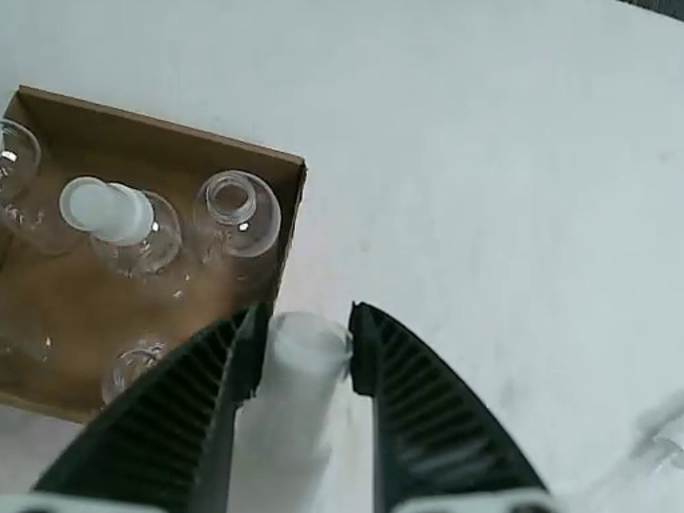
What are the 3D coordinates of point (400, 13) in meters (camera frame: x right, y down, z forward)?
(0.043, -0.177, 0.441)

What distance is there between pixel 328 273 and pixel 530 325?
0.128 metres

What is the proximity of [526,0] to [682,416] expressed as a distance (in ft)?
1.017

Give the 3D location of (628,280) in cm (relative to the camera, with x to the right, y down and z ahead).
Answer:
(18.4, 1.5, 39.4)

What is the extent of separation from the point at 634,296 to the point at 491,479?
34.6 centimetres

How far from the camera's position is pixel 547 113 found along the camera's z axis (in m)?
0.430

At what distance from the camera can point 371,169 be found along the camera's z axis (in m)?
0.396

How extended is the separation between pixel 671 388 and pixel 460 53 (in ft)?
0.862

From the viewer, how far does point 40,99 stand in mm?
320

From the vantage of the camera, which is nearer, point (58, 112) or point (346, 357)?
point (346, 357)

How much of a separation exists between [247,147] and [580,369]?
0.239 metres

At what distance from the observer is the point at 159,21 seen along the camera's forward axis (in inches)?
16.16

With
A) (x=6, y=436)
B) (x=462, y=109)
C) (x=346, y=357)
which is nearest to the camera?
(x=346, y=357)

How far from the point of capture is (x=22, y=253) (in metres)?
0.347

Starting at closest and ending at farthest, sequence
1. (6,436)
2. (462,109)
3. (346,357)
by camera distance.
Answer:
(346,357) → (6,436) → (462,109)

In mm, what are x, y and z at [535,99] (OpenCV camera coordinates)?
(137, -112, 433)

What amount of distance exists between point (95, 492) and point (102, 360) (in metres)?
0.273

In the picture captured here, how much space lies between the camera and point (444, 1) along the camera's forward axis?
1.476 ft

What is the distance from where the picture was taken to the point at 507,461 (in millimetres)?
90

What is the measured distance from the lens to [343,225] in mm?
379

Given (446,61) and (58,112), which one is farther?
(446,61)

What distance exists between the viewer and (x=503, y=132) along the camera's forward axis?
420 millimetres
